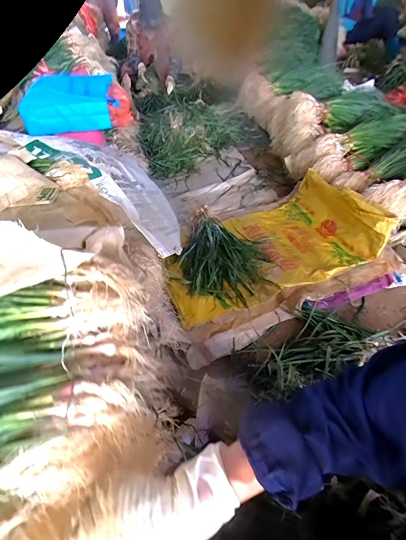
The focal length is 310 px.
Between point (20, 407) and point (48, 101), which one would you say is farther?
point (48, 101)

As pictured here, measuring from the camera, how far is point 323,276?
1099 millimetres

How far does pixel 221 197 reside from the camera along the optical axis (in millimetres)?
1604

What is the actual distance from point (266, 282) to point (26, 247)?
31.00 inches

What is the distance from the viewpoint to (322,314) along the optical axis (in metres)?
1.01

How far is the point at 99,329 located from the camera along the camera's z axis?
19.14 inches

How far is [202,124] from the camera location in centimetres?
196.4

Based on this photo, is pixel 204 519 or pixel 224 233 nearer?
pixel 204 519

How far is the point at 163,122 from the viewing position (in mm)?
2010

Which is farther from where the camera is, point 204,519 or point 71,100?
point 71,100

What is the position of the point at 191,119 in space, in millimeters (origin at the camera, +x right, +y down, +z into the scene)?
(-72, -936, 1944)

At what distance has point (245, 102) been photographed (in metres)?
2.14

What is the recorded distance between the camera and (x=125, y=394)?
408mm

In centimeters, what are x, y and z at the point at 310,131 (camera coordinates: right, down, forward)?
(55.6, -71.6, 162.3)

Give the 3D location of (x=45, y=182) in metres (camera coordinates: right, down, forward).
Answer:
(-0.387, -0.215, 0.773)

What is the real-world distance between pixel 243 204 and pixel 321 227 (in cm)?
41.0

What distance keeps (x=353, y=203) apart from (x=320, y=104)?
0.76m

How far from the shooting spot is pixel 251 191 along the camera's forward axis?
1.66m

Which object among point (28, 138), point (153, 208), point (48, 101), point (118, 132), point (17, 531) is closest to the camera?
point (17, 531)

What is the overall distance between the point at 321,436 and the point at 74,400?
0.29 m

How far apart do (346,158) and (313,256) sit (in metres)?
0.58

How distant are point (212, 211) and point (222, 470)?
1.18 metres

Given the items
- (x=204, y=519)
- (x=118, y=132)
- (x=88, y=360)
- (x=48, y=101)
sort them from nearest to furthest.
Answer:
(x=204, y=519), (x=88, y=360), (x=48, y=101), (x=118, y=132)
